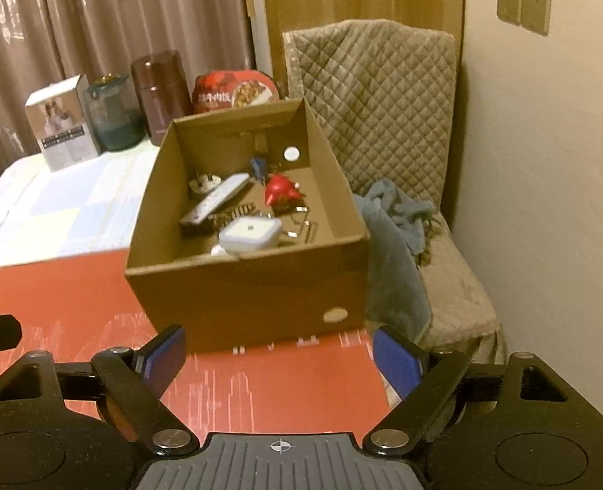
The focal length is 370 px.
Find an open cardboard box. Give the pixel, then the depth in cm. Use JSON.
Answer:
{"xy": [251, 290], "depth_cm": 32.5}

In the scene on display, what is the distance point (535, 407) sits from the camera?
0.060m

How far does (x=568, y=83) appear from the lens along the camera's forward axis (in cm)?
51.2

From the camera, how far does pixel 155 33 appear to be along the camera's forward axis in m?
1.336

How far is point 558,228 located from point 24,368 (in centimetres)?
83.3

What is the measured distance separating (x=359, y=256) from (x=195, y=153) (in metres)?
0.379

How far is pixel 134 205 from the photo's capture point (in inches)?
23.56

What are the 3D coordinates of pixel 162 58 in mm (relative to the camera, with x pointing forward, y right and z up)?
(651, -279, 381)

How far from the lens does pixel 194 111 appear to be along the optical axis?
76.4 cm

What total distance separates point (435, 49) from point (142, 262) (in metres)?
0.790

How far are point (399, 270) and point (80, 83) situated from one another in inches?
32.20

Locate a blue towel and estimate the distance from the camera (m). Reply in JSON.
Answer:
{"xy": [395, 241], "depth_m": 0.780}

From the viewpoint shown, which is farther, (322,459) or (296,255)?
(296,255)

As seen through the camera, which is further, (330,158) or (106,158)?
(106,158)

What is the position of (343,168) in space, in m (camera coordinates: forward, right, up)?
(0.912, 0.106, 0.191)

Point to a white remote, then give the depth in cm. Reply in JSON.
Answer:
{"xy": [213, 204], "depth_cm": 53.8}

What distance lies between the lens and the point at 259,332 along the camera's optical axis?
369mm

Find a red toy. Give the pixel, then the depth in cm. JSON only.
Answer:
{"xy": [281, 192], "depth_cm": 52.5}

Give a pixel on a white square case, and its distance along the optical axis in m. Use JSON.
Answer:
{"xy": [250, 234], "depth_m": 0.436}

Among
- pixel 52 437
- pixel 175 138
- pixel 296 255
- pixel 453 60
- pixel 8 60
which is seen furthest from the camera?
pixel 8 60

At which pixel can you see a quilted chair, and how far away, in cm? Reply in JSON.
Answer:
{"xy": [380, 97], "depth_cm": 81.8}

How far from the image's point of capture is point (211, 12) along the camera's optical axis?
136.9cm

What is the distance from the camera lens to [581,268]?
58.2 cm
